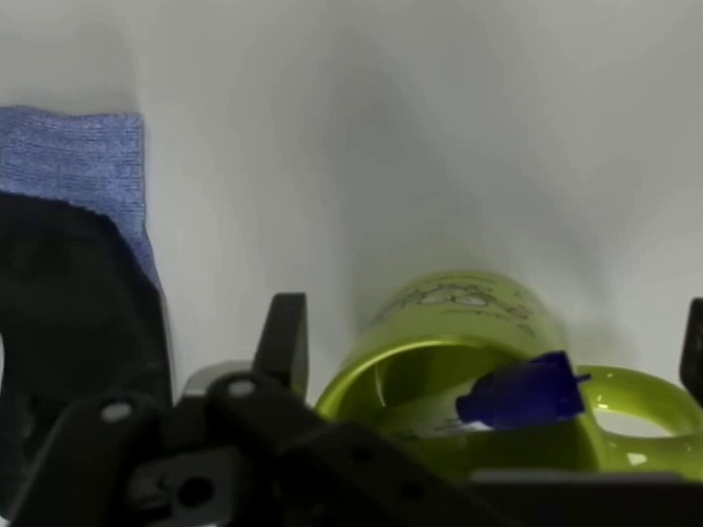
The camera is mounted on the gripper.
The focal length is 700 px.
Checking: how far is pixel [379, 329] from pixel [176, 338], in centimeters? Write numbers in words.
thirteen centimetres
Pixel [567, 58] or pixel [9, 306]: which one is nearer the camera?
pixel [567, 58]
What is the distance between pixel [9, 306] and pixel [313, 345], measured point to point, in centimeters? Write numbers in words.
thirteen centimetres
How much distance separates the camera from pixel [225, 153], in centimeters? Write numbers in words.
thirty centimetres
Is pixel [313, 345] less than 20 centimetres away from where the picture was taken? Write 1 for yes and 0 for no.
0
Find the distance between pixel [176, 338] and the camera. Answer in centimeters. Write numbers in words.
thirty-two centimetres
Check whether pixel [233, 64] lies at a greater depth than pixel [379, 329]. Write 1 for yes and 0 for no.
1
